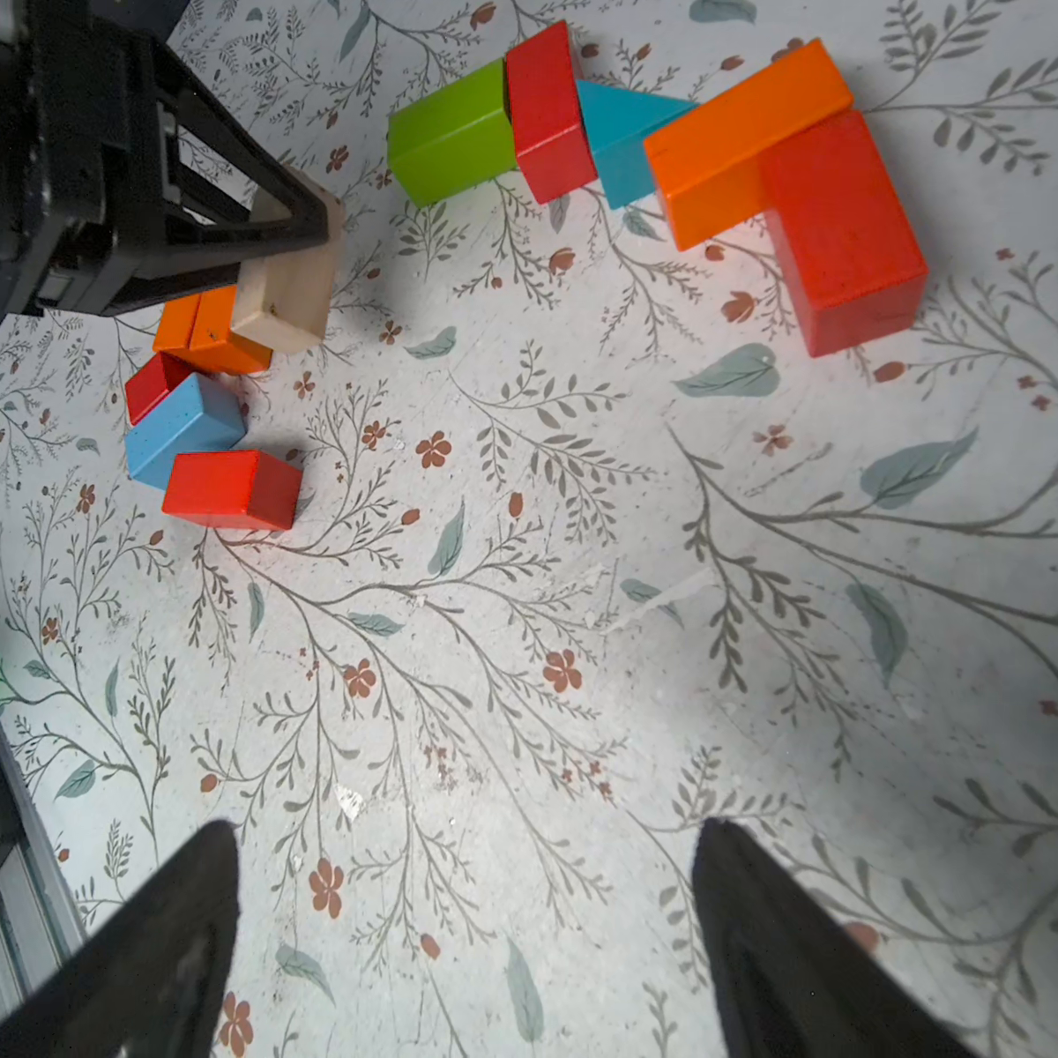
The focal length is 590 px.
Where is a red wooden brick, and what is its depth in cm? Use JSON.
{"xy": [851, 262], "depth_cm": 17.3}
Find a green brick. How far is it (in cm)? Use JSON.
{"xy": [451, 134], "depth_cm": 26.4}
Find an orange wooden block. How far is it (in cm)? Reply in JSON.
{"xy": [704, 152], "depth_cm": 20.4}
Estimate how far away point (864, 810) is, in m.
0.162
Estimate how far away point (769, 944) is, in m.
0.074
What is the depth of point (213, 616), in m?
0.295
